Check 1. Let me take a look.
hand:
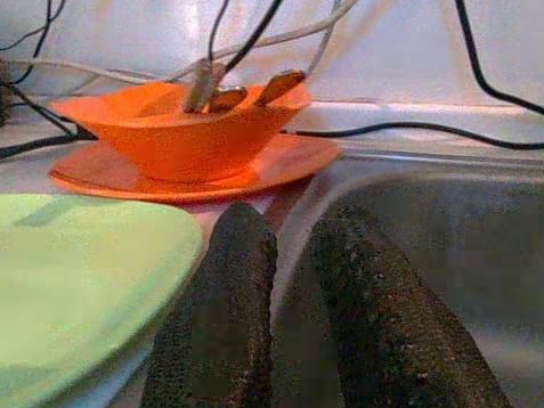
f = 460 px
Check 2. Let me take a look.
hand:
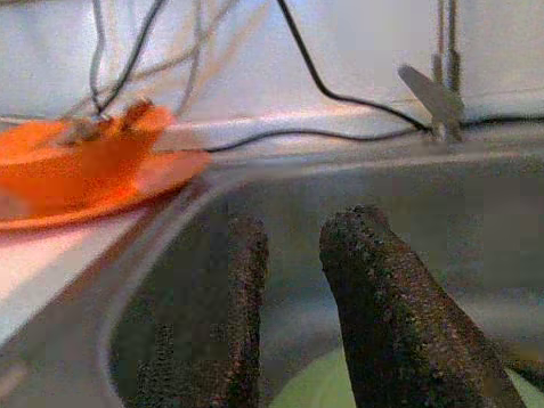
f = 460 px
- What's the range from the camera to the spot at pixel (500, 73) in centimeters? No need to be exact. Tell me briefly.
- 51cm or so.
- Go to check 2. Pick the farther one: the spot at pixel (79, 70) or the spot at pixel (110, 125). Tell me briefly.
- the spot at pixel (79, 70)
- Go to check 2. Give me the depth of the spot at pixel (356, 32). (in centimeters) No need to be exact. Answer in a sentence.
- It's 50cm away.
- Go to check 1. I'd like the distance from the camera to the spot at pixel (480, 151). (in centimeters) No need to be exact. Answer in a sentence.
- The depth is 44cm.
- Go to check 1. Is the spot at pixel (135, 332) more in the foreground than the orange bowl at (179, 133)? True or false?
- true
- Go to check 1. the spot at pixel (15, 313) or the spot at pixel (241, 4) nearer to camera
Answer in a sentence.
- The spot at pixel (15, 313) is closer.
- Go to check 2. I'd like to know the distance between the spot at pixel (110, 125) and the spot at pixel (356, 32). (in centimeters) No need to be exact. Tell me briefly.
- Looks like 30cm.
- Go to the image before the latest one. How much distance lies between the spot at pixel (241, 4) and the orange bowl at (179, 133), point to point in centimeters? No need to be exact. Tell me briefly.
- Roughly 24cm.
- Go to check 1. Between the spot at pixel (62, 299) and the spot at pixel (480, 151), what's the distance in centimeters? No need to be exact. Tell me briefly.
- Around 39cm, point to point.
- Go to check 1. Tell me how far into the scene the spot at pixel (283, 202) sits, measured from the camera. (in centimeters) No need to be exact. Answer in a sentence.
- That's 32cm.
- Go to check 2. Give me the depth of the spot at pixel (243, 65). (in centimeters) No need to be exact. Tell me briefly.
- 52cm or so.
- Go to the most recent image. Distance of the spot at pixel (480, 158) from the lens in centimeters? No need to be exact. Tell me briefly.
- Roughly 44cm from the viewpoint.
